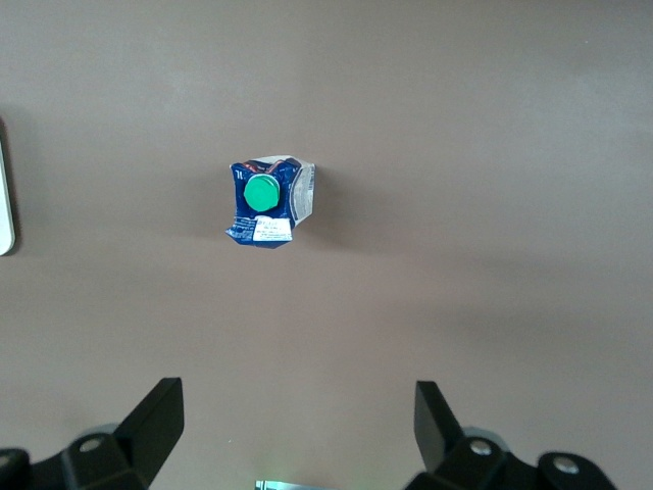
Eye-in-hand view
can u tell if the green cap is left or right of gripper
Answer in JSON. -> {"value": "left"}
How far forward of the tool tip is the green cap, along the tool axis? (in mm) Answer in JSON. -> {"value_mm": 205}
